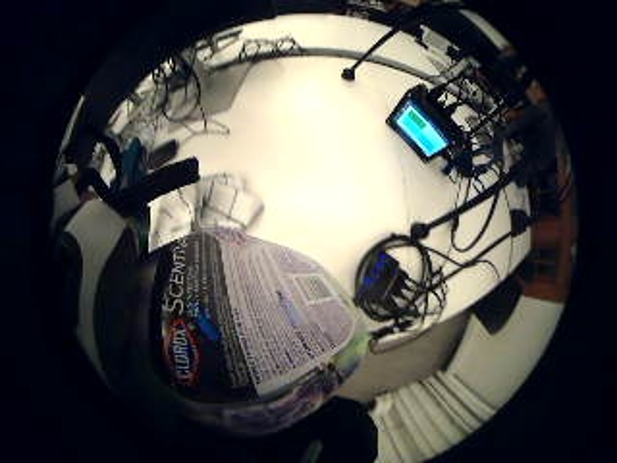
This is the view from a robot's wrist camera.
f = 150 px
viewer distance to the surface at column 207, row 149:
257 mm
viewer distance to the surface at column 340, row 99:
264 mm
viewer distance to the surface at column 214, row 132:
259 mm
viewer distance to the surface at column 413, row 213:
249 mm
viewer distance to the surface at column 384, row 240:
228 mm
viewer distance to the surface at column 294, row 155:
255 mm
